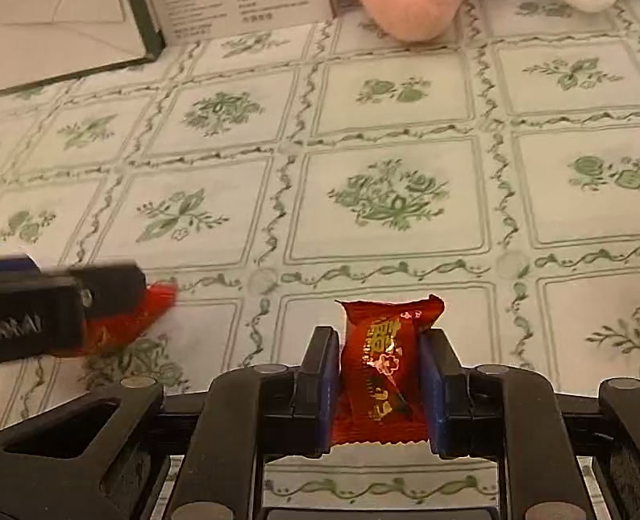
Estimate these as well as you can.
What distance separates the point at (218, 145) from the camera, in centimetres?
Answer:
roughly 32.9 cm
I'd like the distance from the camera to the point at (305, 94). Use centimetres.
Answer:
roughly 34.3 cm
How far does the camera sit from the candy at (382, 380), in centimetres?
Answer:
roughly 13.3 cm
